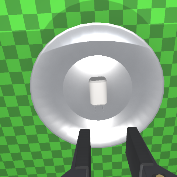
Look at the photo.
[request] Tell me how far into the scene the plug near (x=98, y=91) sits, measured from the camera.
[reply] approx. 0.195 meters
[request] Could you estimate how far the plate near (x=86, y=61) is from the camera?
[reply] approx. 0.207 meters
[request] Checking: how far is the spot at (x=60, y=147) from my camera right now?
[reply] approx. 0.268 meters
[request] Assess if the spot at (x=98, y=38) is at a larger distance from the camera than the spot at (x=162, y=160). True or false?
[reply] false
